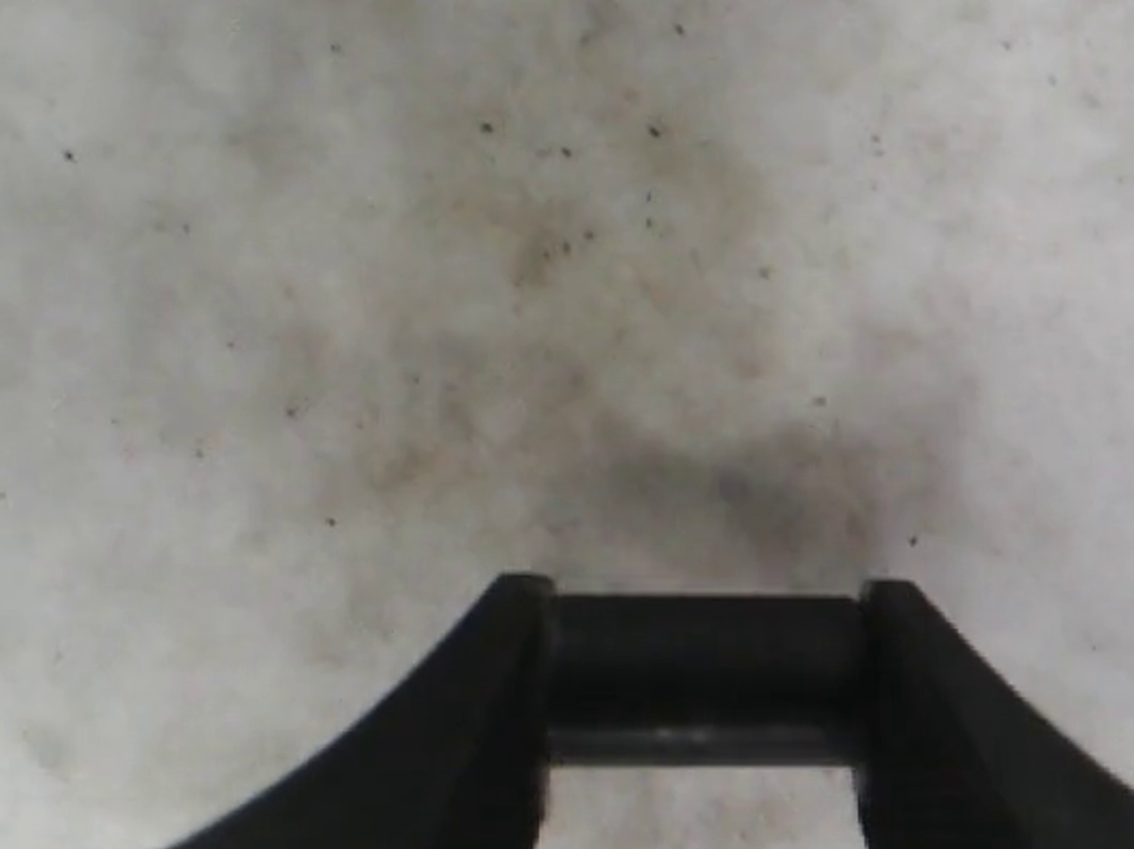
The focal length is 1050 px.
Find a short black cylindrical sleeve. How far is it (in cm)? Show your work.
Location: (707, 676)
Opposite edges: (703, 597), (703, 764)
Size in pixels = 764 − 597 = 167 px
Actual size ≈ 1.7 cm
Depth = focal length × actual size ÷ size in pixels = 1050 × 1.7 ÷ 167 = 10.7 cm
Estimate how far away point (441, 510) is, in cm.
14.3
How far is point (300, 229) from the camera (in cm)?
13.7
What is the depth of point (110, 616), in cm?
14.6
